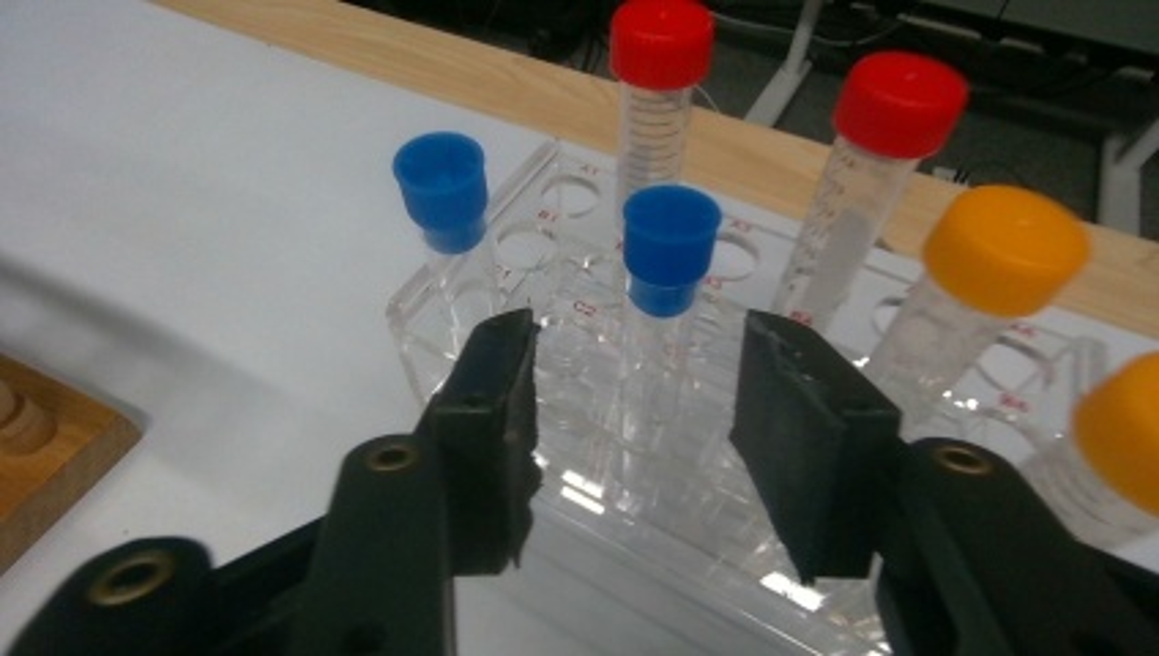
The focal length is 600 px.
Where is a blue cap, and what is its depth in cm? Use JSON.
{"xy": [441, 176], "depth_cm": 10.5}
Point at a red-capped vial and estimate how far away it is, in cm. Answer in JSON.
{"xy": [900, 107], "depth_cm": 10.5}
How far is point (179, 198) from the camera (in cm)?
27.2
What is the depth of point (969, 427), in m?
0.13
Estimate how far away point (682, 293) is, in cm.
10.8
